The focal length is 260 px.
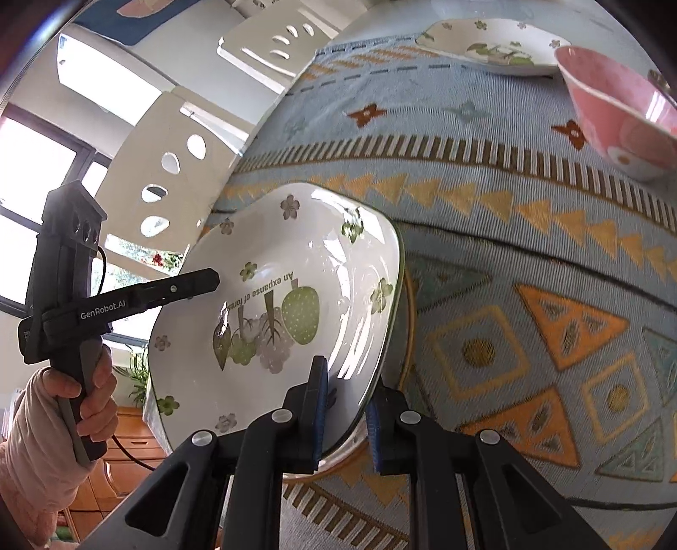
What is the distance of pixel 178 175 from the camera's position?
0.394m

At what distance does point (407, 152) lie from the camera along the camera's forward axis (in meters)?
0.184

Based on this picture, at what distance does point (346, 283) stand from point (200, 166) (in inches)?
18.17

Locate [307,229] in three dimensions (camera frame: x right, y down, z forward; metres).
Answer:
(-0.023, -0.048, 0.173)

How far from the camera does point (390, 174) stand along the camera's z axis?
18.6 centimetres

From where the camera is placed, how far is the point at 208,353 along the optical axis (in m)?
0.187

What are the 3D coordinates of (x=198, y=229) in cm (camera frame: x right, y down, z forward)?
(-19.6, -9.6, 31.4)

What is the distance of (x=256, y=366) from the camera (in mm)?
170

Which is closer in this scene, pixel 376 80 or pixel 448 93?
pixel 448 93

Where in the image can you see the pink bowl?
(626, 110)

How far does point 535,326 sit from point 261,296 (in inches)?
7.09

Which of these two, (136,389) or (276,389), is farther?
(136,389)

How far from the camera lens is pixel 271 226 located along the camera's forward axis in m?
0.189

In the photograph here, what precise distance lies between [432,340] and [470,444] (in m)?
0.077

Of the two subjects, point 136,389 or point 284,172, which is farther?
point 136,389

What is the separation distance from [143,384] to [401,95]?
1873 millimetres

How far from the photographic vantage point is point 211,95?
1.725ft

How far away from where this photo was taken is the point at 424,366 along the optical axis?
0.464ft
